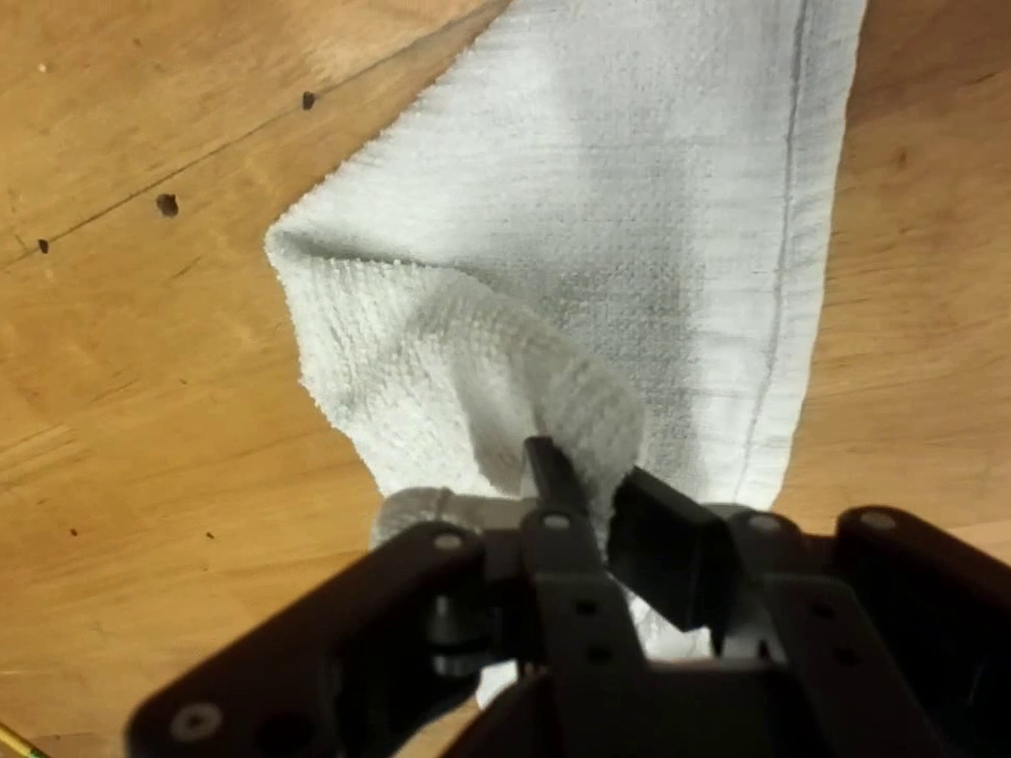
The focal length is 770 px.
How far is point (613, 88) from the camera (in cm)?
23.0
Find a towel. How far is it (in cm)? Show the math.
Location: (549, 261)
Edges: (297, 203), (823, 274)
Size in pixels = √((823 − 297)² + (274 − 203)²) = 531 px
Physical size ≈ 17.8 cm
Depth = focal length × physical size ÷ size in pixels = 770 × 17.8 ÷ 531 = 25.8 cm
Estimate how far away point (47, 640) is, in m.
0.51
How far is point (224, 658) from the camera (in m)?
0.09
